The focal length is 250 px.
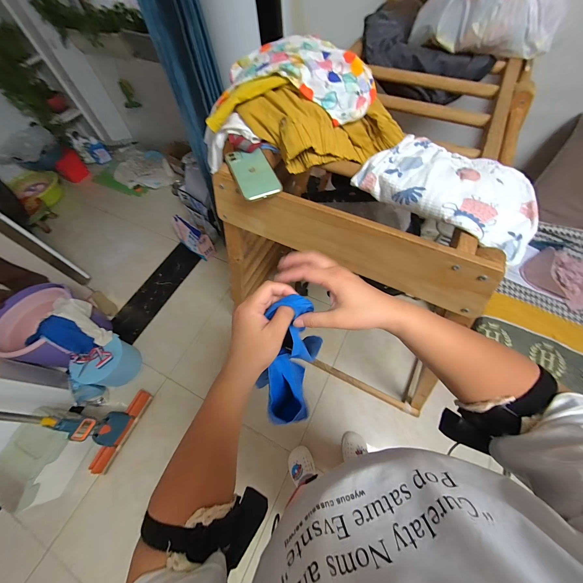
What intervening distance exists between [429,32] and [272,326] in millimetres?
990

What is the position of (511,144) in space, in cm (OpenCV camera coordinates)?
(50.7, -33.9, 58.2)

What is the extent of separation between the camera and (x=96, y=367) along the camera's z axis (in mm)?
1259

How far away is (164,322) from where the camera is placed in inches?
62.24

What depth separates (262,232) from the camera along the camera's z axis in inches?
23.90

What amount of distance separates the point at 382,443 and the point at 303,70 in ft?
4.770

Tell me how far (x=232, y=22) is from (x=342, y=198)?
0.876 meters

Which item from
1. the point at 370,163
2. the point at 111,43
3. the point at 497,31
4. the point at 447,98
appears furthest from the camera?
the point at 111,43

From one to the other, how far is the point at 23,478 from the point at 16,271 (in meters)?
0.973

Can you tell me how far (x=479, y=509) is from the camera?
196 mm

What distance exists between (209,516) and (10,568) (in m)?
1.666

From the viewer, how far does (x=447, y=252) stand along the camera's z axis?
1.294 ft

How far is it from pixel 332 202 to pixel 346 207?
4.9 cm

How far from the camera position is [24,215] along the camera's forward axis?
6.597 ft

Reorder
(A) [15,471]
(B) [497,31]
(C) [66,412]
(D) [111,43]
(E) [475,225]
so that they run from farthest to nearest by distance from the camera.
(D) [111,43]
(C) [66,412]
(A) [15,471]
(B) [497,31]
(E) [475,225]

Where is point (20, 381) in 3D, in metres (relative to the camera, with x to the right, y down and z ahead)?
(-1.230, 0.408, 1.147)

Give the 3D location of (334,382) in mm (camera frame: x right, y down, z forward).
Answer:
(229, 487, 1354)

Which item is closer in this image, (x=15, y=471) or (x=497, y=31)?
(x=497, y=31)

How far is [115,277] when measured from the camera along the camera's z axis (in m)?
1.765

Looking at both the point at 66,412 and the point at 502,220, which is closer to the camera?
the point at 502,220

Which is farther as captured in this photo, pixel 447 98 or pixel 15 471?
pixel 15 471

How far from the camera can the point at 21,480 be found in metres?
0.994

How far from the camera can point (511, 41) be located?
65.8 cm
